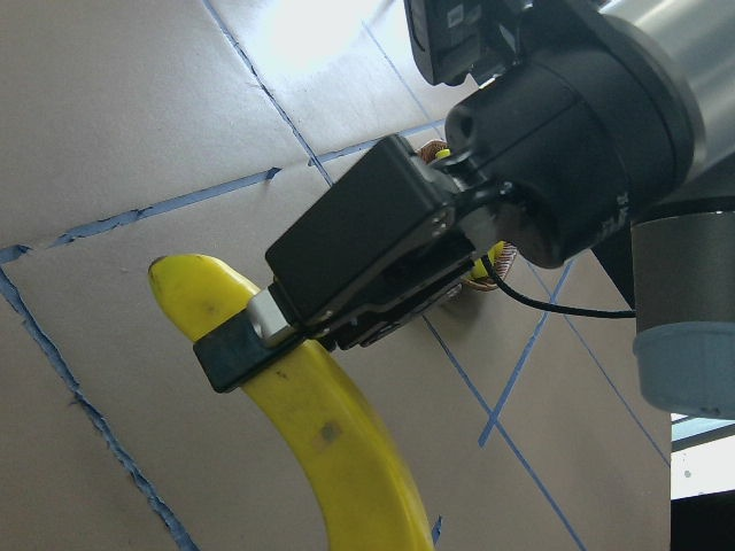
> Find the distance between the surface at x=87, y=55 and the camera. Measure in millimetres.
I'd estimate 492 mm.
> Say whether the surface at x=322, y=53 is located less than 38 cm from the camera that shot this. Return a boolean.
false
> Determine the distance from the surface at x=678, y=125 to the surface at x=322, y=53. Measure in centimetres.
That's roughly 72.8 cm.
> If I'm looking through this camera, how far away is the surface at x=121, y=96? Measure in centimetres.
49.7 cm.
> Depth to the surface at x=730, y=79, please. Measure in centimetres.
It's about 17.7 cm away.
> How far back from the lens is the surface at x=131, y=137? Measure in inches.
Its depth is about 19.0 in.
